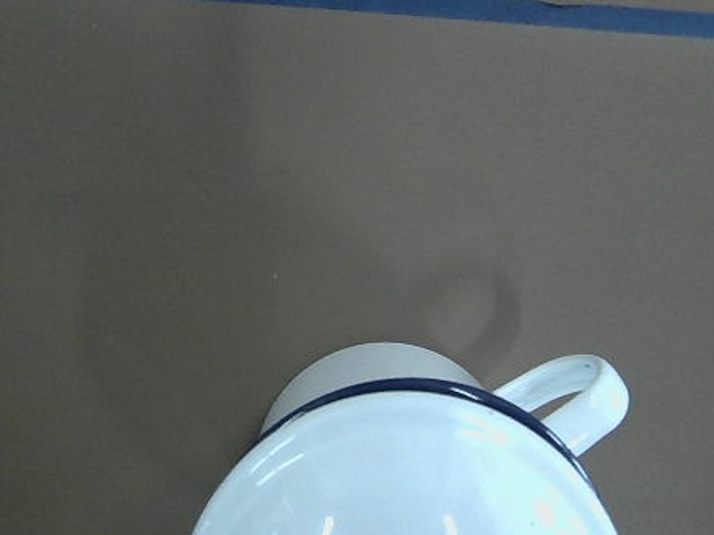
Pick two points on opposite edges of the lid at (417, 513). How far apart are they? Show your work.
True size ≈ 9.3 cm
Edges: (204, 513), (604, 513)
Size in the image = 604 − 204 = 400 px
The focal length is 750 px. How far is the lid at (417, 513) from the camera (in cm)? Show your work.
Depth = focal length × true size / size in the image = 750 × 9.3 / 400 = 17.4 cm
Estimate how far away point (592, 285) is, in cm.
28.9
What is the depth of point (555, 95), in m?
0.284
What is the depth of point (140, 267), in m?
0.285
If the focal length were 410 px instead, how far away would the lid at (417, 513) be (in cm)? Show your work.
Depth = focal length × true size / size in the image = 410 × 9.3 / 400 = 9.5 cm
